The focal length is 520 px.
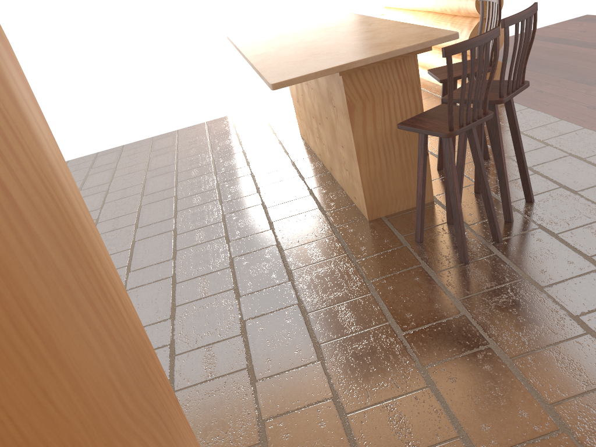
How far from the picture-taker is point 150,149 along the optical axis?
7.11 m

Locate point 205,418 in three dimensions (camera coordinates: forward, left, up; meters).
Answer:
(2.55, 0.46, -0.96)

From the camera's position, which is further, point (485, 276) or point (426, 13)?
point (426, 13)

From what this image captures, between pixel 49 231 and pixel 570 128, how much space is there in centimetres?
489

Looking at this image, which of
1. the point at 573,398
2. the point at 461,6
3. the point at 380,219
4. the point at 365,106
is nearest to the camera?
the point at 573,398

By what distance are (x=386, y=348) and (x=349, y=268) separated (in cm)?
82

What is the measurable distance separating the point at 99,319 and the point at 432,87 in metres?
6.58

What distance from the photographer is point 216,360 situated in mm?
2913

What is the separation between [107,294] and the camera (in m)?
0.72

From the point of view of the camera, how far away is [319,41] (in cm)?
398

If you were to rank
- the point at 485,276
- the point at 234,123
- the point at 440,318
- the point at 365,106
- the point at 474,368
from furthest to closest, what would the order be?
1. the point at 234,123
2. the point at 365,106
3. the point at 485,276
4. the point at 440,318
5. the point at 474,368

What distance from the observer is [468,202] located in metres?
3.84

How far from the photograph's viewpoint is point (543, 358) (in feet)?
7.89

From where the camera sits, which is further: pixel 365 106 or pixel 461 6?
pixel 461 6

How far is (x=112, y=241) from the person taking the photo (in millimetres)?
4682

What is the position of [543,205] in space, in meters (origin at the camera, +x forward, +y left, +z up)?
(3.57, -1.70, 0.12)

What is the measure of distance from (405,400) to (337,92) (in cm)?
220

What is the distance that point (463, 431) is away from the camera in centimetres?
216

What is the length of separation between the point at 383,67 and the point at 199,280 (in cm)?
196

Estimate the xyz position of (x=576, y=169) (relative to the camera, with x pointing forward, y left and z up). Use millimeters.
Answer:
(3916, -2113, 413)

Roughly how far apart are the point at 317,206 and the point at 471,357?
2129mm

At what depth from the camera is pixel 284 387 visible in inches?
103

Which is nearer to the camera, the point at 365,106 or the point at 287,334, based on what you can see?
the point at 287,334
